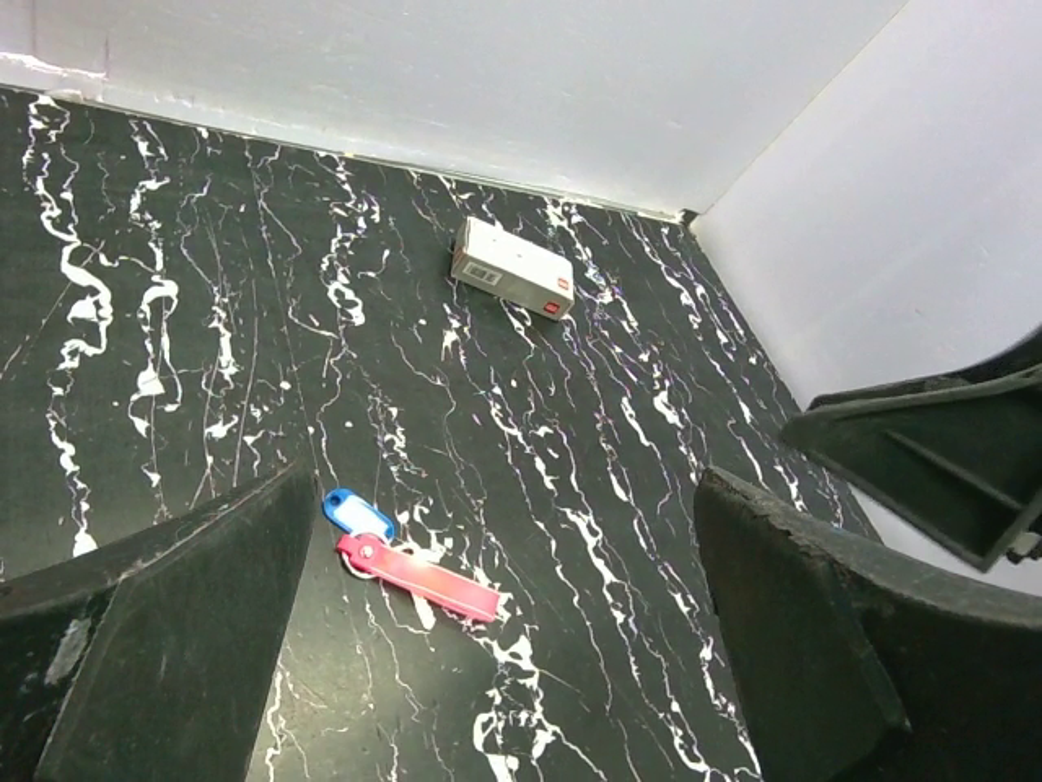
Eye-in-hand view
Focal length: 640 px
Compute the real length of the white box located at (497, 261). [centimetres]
about 11.5 centimetres
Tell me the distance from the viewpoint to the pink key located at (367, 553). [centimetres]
about 37.9 centimetres
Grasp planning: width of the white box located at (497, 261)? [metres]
about 0.058 metres
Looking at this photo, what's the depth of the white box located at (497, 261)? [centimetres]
about 56.3 centimetres
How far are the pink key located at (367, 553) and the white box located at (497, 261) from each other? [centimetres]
about 28.9 centimetres
